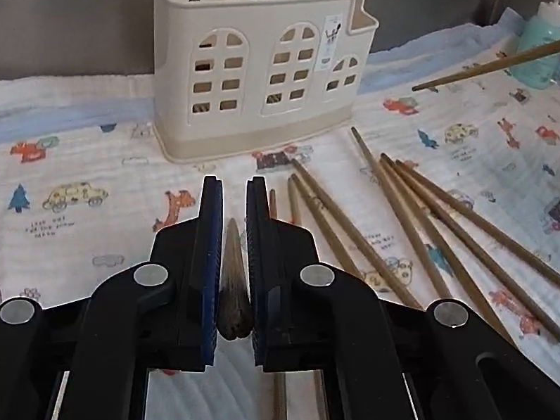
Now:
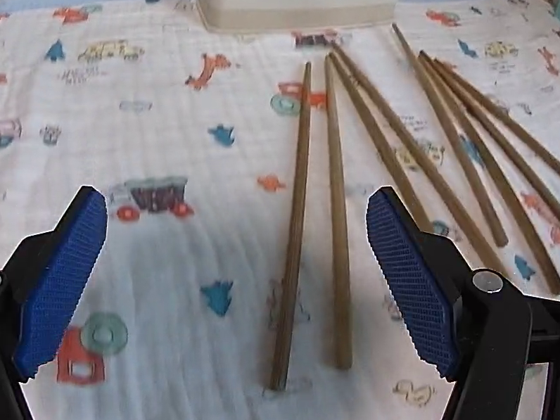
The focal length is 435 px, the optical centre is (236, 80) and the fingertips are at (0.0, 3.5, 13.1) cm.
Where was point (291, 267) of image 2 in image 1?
[278, 409]
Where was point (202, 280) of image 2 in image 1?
out of view
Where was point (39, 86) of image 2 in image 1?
[9, 242]
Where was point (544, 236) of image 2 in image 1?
[512, 329]
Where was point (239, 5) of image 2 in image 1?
[198, 135]
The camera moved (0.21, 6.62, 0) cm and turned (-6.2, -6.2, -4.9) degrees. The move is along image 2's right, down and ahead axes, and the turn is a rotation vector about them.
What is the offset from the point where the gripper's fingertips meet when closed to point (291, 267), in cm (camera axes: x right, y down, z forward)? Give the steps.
In image 1: (278, 409)
Lens distortion: too large to triangulate
Depth by eye ≈ 20.0 cm
Right of the camera ≈ 2.7 cm
Down from the camera ≈ 9.3 cm
From the fingertips = (right, down, depth) - fingertips = (2.7, 9.3, 20.0) - (0.0, 3.5, 13.1) = (2.7, 5.8, 6.9) cm
Would closing now pinch that exact spot? no
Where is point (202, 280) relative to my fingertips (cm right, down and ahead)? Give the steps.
In image 1: out of view, so can't triangulate
Depth by eye ≈ 19.2 cm
Right of the camera ≈ -1.6 cm
Down from the camera ≈ 9.6 cm
From the fingertips = (right, down, depth) - fingertips = (-1.6, 9.6, 19.2) - (0.0, 3.5, 13.1) = (-1.6, 6.1, 6.1) cm
Would closing now pinch that exact spot? no
